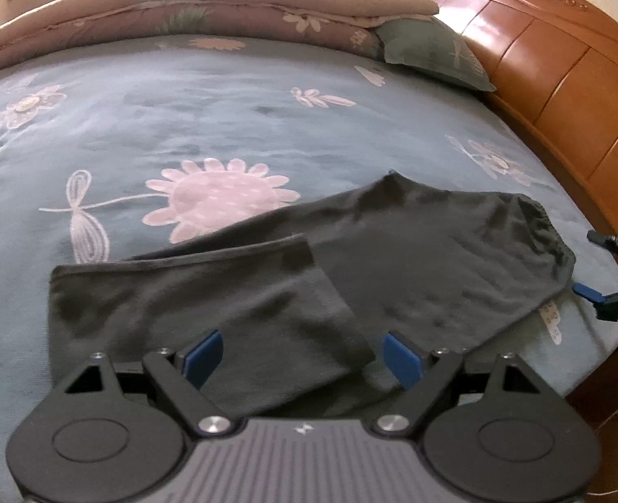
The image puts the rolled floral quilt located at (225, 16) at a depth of 26 inches.
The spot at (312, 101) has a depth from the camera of 18 inches.
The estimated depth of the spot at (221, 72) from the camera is 19 inches.
